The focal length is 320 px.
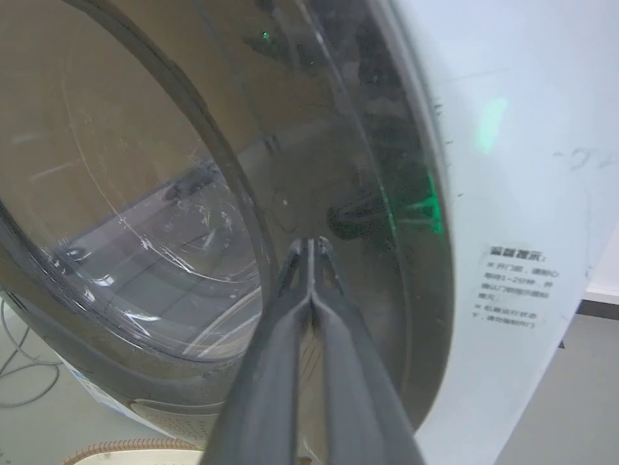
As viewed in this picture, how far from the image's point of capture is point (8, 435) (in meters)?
0.561

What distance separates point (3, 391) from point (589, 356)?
1.234 metres

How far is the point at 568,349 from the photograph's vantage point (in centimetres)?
63.9

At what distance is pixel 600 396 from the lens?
0.553m

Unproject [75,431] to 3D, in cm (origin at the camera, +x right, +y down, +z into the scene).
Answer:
(-44.0, 37.3, 56.7)

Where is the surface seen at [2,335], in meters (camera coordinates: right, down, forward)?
(-0.802, 0.269, 0.778)

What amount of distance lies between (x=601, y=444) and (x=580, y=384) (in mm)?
111

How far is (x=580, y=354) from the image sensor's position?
62.8cm

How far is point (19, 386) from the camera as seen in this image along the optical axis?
650mm

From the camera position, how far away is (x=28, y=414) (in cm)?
59.4

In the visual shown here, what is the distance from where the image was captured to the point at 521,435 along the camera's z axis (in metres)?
0.514

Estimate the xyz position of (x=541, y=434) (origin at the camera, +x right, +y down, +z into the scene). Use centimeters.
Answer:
(38.8, 33.7, 51.3)

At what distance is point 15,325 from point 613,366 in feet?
4.614

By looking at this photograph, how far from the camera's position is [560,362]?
0.617 meters

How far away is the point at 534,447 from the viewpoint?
0.499 m
